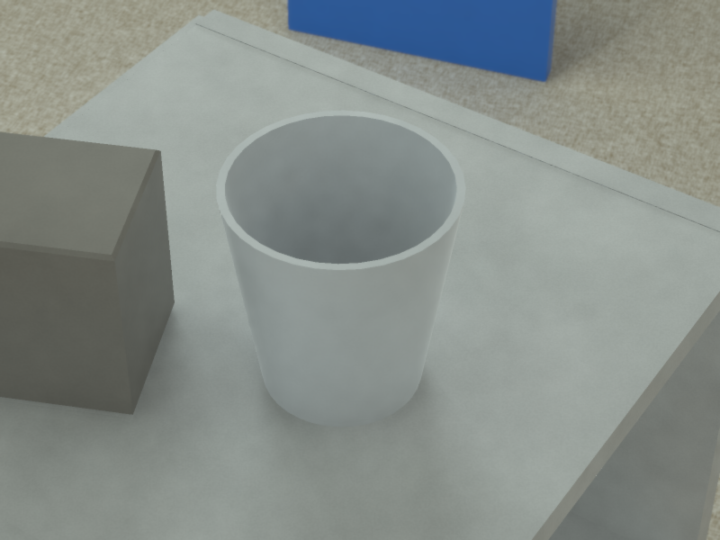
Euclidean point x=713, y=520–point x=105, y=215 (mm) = 1754
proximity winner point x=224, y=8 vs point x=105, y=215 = point x=105, y=215
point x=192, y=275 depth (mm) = 725
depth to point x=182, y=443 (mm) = 659
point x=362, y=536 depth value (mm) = 627
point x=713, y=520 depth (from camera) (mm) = 2272
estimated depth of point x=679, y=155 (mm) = 2809
